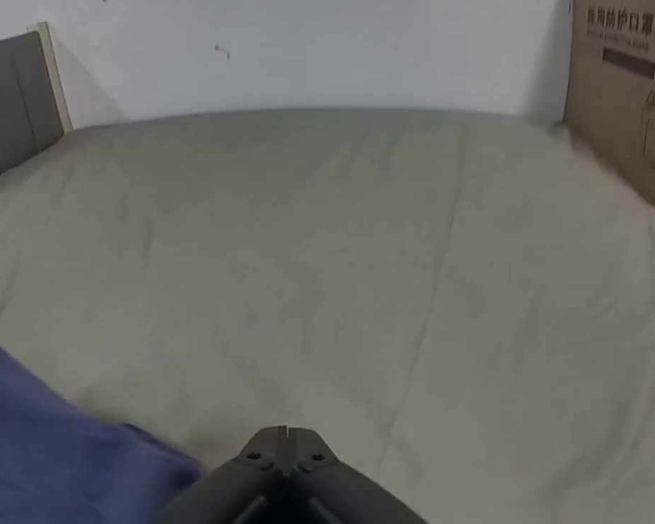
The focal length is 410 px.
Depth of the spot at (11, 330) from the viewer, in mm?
Roughly 328mm from the viewpoint.
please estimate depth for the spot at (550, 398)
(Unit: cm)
That's 26.7cm.
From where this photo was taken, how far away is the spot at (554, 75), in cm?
That's 90.0cm.
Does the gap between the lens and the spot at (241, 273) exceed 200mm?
yes
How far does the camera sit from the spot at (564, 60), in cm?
Estimated at 87.2cm.
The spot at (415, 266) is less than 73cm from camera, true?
yes
